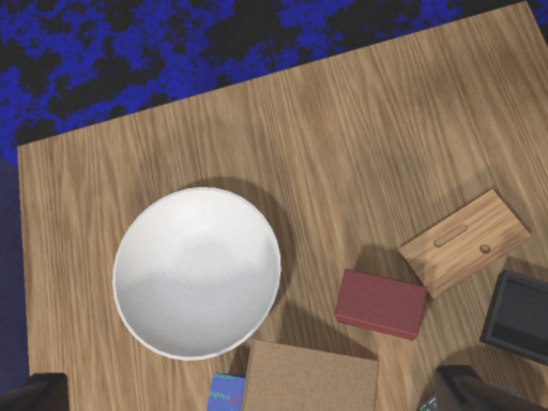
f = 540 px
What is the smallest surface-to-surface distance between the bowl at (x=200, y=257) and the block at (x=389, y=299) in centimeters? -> about 6cm
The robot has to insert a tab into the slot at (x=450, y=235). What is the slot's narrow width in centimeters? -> about 1cm
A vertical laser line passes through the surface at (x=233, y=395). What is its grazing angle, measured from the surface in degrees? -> about 90°
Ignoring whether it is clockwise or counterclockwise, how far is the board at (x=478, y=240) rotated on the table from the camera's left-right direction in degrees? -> about 31°
